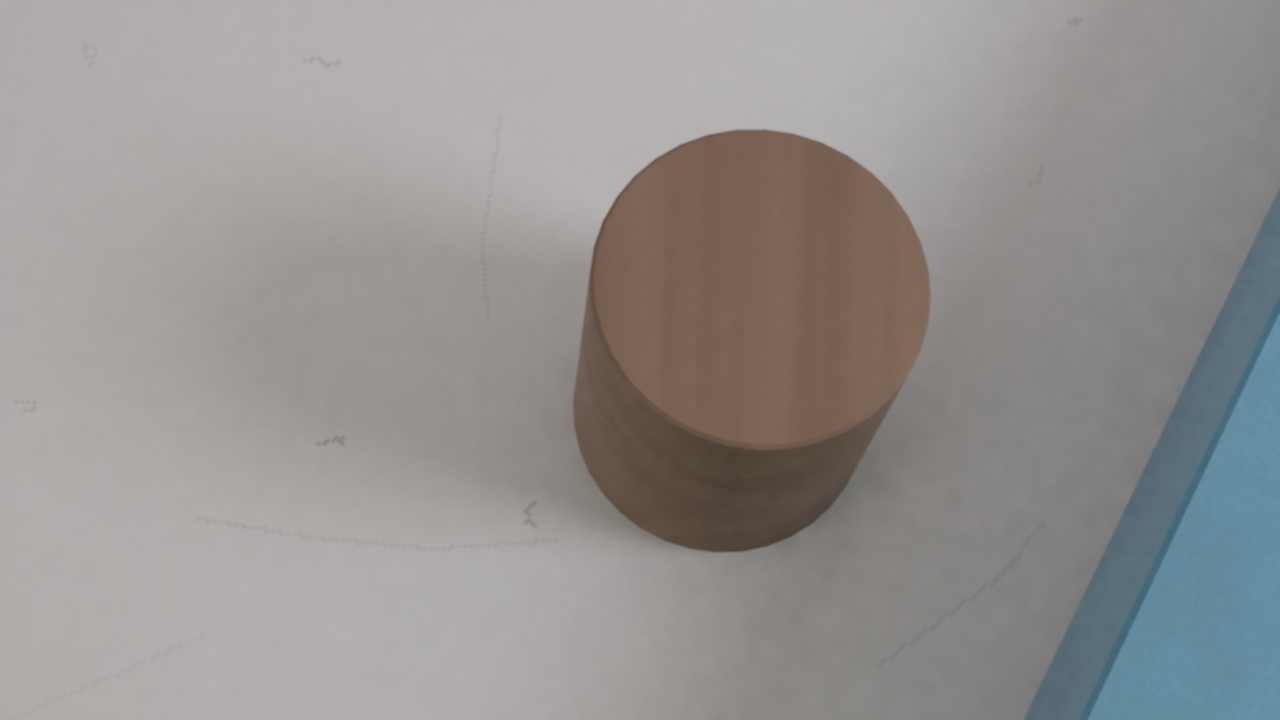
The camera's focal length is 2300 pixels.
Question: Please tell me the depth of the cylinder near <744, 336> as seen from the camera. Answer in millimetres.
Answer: Maybe 281 mm.

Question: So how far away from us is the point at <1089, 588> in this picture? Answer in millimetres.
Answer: Roughly 324 mm.

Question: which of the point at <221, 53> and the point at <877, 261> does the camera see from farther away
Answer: The farther one is the point at <221, 53>.

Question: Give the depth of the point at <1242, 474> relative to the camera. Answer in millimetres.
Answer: 283 mm, roughly.

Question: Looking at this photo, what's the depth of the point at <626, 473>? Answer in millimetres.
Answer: Roughly 308 mm from the viewpoint.

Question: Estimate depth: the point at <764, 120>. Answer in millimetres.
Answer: Estimated at 348 mm.

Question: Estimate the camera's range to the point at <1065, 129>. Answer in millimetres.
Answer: I'd say 351 mm.

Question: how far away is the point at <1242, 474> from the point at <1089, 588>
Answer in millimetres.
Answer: I get 46 mm.

